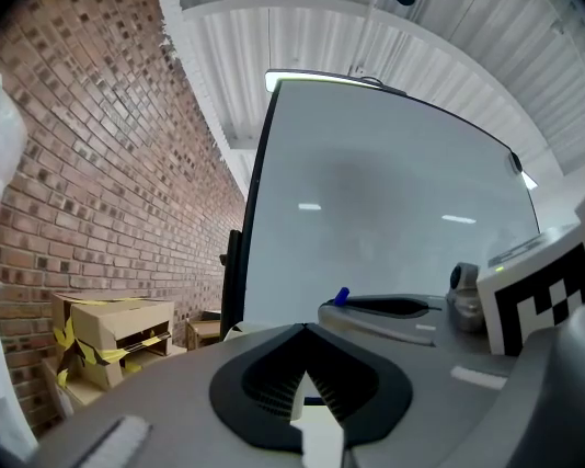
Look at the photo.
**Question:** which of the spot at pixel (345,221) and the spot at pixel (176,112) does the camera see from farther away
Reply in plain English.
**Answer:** The spot at pixel (176,112) is the more distant one.

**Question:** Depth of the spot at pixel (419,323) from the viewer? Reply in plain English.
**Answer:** It's 8 centimeters away.

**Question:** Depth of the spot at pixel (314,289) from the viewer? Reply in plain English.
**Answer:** Estimated at 29 centimeters.

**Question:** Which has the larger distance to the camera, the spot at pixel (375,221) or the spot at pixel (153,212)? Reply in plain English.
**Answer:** That would be the spot at pixel (153,212).

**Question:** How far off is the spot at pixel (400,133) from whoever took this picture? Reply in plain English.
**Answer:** Approximately 39 centimeters.

